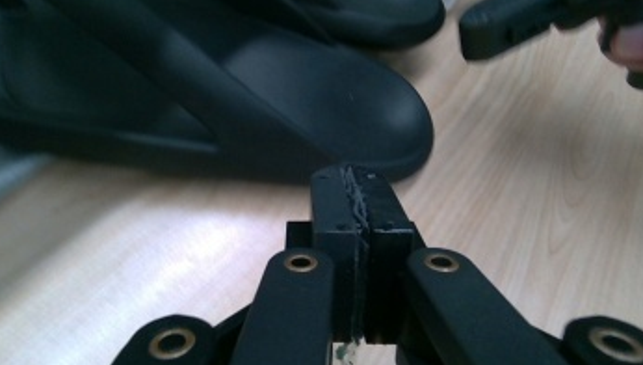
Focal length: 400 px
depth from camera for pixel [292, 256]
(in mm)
I'd estimate 77 millimetres.
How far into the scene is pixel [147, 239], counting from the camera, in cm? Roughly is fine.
Looks like 19 centimetres.
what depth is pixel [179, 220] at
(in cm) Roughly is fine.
I'd estimate 20 centimetres.
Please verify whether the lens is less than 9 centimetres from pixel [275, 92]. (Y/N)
N
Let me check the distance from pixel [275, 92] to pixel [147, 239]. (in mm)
Just about 99 millimetres.
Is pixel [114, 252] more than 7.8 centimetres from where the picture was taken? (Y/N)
Y
